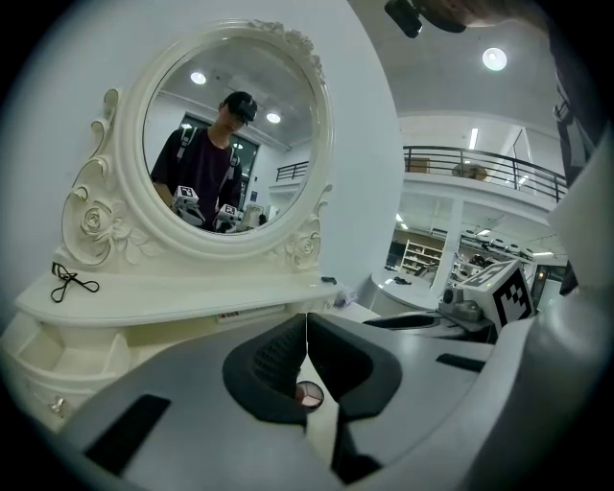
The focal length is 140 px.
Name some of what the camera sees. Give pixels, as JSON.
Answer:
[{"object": "compact", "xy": [310, 394]}]

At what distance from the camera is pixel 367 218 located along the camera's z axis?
0.830 m

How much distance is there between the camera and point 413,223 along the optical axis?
12.388ft

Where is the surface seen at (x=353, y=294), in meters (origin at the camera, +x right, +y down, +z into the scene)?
(0.187, 0.199, 0.532)

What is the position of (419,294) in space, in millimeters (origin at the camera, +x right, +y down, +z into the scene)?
(852, 382, 890)

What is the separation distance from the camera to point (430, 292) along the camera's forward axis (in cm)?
97.9

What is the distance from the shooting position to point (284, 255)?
1.408 ft

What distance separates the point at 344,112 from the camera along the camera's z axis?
1.488 feet

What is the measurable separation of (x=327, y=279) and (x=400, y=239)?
480.3 cm

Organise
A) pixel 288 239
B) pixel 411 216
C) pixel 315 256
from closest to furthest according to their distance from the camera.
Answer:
pixel 288 239 → pixel 315 256 → pixel 411 216

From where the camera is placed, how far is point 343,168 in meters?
0.534

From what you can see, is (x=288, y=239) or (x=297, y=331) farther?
(x=288, y=239)

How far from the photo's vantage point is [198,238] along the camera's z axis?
0.809ft

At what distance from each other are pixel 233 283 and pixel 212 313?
121 millimetres

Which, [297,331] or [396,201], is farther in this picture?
[396,201]

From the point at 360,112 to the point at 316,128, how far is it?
0.343 metres

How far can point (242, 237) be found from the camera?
12.74 inches

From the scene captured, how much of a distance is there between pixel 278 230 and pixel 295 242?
0.076m
